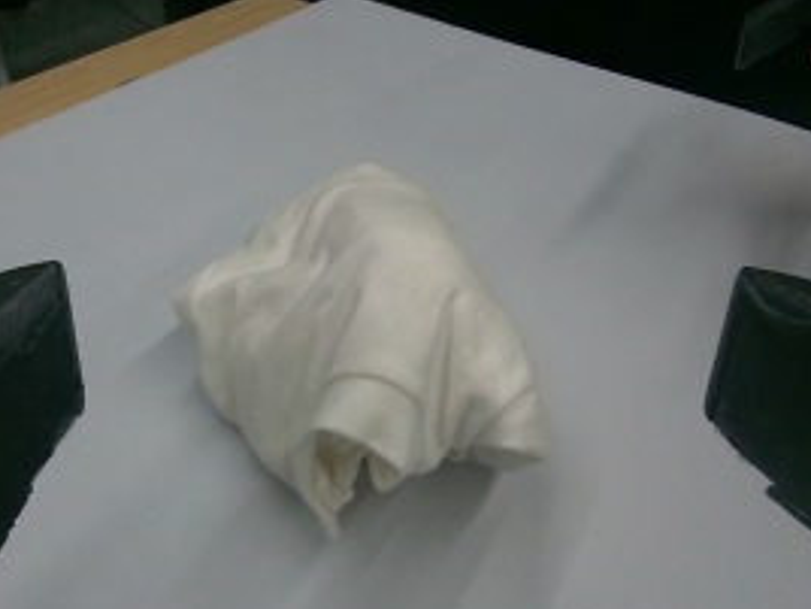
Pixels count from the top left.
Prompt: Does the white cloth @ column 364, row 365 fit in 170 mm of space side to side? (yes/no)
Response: Yes.

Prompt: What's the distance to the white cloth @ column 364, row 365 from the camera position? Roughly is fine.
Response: Approximately 196 mm.

